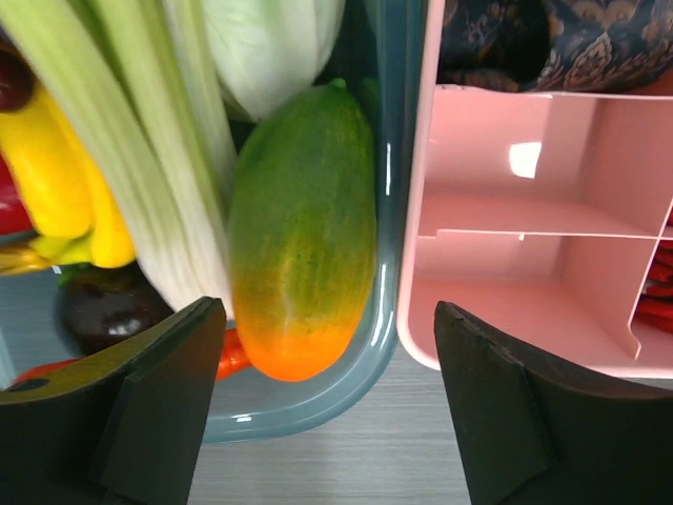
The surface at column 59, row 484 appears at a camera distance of 6.2 cm.
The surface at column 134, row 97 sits 12.5 cm from the camera.
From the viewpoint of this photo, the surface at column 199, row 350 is 11.8 cm away.
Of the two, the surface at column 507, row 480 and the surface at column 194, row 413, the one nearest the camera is the surface at column 507, row 480.
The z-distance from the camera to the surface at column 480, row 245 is 25.5 cm.
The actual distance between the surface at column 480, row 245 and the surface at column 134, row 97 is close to 20.3 cm.
